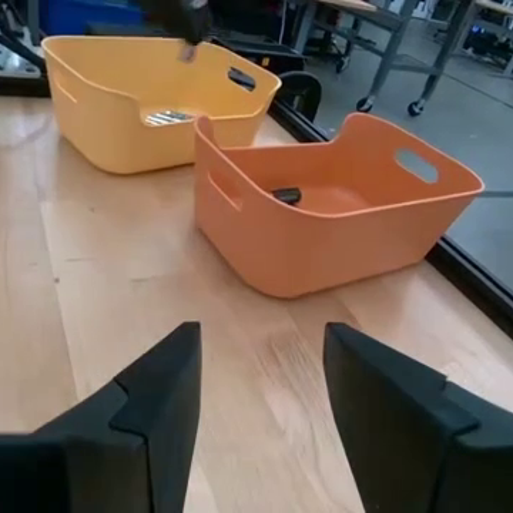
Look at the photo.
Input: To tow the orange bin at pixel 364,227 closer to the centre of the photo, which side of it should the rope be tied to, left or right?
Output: left
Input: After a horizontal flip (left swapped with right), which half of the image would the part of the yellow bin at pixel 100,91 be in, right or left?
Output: right
